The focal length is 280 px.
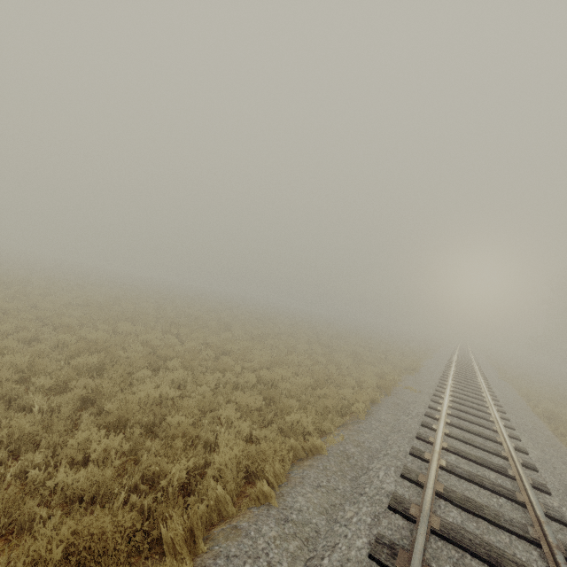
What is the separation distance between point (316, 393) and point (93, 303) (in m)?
13.7

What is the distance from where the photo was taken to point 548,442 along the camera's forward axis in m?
9.32

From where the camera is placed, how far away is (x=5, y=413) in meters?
5.05

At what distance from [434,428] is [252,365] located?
635 cm

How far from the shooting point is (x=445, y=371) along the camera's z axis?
1795 centimetres

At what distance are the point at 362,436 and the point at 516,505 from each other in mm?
2850

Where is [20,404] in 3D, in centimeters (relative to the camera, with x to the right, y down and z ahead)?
(-526, 242, 568)

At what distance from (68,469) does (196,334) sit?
985cm

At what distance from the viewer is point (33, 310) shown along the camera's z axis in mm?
12406

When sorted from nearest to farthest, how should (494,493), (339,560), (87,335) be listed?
(339,560), (494,493), (87,335)

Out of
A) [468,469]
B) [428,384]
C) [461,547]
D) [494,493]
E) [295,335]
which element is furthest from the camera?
[295,335]

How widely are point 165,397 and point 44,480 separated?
3.40 meters

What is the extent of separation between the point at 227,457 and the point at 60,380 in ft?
16.6

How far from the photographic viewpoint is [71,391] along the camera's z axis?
253 inches

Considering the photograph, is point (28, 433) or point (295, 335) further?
point (295, 335)

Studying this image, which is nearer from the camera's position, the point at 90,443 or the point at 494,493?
the point at 90,443

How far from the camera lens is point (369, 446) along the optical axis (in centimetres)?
634

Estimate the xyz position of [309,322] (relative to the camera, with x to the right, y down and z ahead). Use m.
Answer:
(3.10, 4.67, 33.59)

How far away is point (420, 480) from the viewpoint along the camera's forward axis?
5039 millimetres

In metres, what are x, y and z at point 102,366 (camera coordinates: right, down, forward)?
(-5.19, 2.37, 8.12)

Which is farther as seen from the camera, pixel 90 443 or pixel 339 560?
pixel 90 443
